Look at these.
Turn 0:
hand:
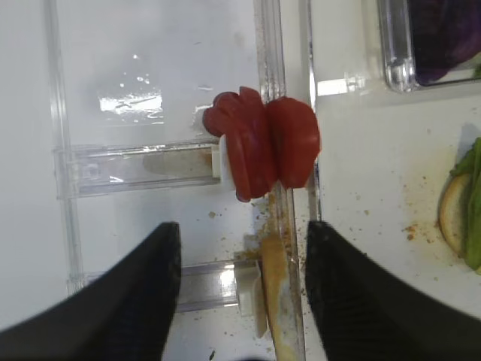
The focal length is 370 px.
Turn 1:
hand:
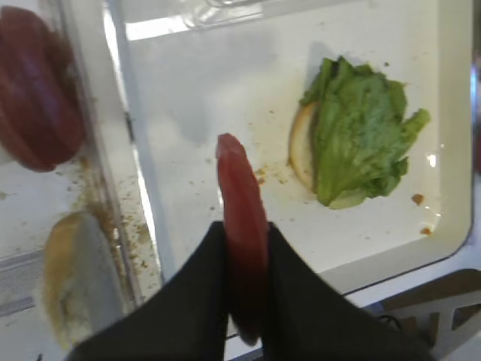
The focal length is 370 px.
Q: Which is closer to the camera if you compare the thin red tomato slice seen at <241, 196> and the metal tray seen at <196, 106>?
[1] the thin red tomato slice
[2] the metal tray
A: 1
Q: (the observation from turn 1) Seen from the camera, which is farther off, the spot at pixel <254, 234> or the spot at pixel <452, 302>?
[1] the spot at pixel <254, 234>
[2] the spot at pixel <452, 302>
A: 2
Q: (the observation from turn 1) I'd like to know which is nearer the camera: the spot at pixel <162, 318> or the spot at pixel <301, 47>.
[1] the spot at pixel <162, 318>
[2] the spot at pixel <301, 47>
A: 1
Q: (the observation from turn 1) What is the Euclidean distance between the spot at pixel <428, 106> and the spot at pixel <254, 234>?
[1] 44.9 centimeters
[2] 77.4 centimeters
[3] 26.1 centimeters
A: 3
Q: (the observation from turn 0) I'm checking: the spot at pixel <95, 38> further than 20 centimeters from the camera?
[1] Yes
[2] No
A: 1
